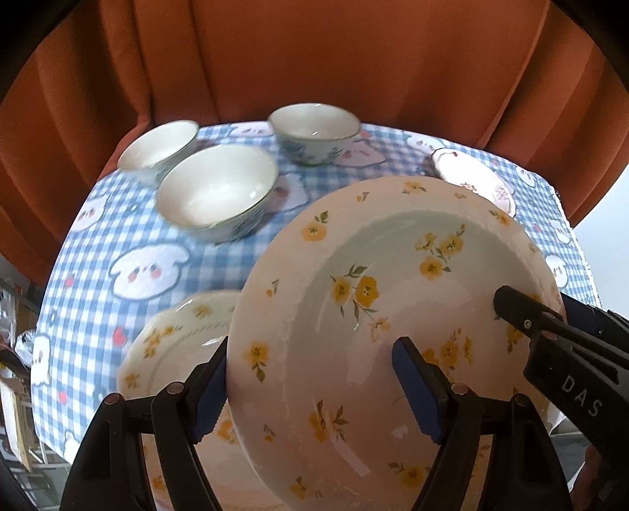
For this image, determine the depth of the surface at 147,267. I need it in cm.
23.3 centimetres.
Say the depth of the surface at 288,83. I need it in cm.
32.3 centimetres.
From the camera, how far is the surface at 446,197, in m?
0.123 metres.
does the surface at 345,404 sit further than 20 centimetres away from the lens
No.
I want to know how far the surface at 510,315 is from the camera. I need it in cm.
10.8 centimetres.
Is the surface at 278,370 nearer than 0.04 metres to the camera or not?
No.
